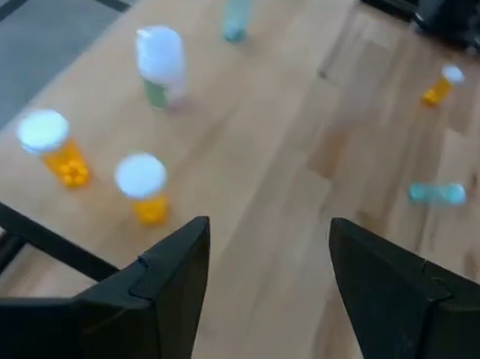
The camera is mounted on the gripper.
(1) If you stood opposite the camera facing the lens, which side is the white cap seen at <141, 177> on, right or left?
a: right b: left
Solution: a
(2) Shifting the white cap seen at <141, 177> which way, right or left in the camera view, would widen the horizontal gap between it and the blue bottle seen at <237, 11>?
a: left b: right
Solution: a
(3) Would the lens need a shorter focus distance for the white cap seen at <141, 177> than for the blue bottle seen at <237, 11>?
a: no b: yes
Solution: b
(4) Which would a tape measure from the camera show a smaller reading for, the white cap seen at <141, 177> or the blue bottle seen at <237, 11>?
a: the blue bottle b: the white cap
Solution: b
